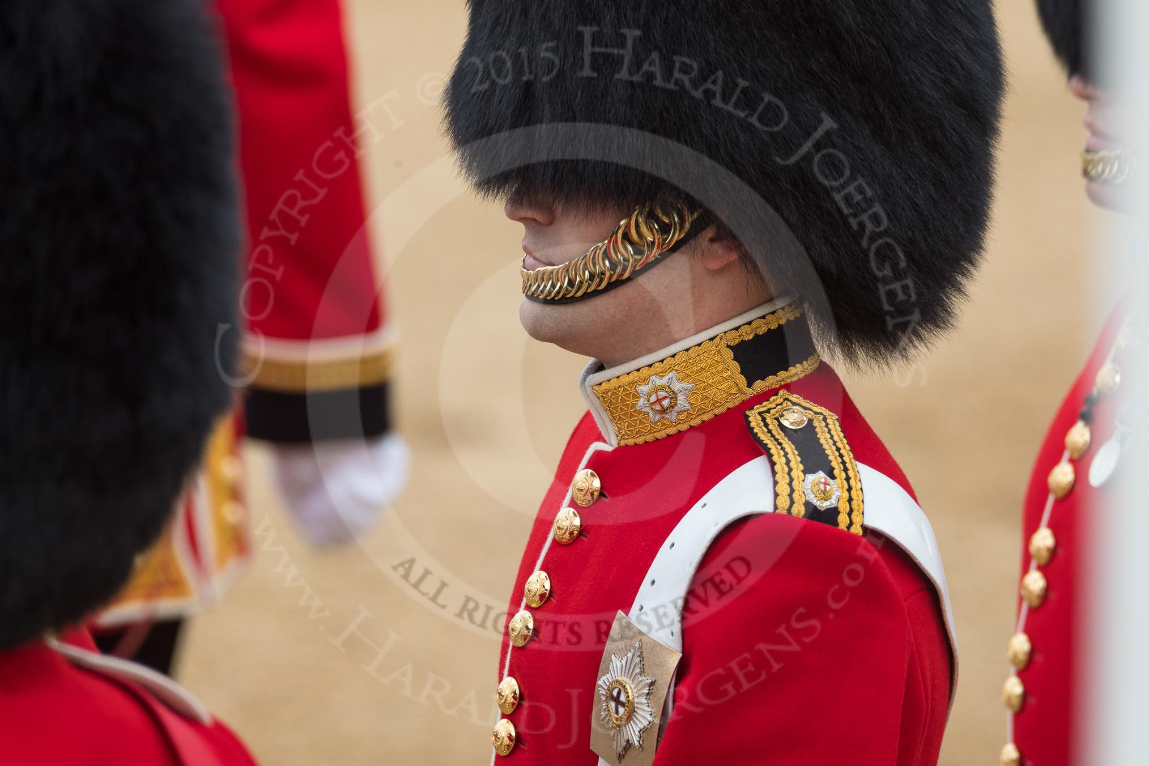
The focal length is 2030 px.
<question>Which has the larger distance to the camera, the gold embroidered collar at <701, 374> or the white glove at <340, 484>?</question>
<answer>the white glove</answer>
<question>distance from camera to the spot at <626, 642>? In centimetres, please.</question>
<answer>approximately 111.6 cm</answer>
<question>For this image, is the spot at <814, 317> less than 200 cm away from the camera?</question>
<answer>yes</answer>
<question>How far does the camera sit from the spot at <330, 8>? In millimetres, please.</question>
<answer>approximately 1692 mm</answer>
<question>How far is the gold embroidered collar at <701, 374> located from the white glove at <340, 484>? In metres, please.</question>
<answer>approximately 0.634 m</answer>
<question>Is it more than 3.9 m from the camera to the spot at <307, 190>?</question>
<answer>no</answer>
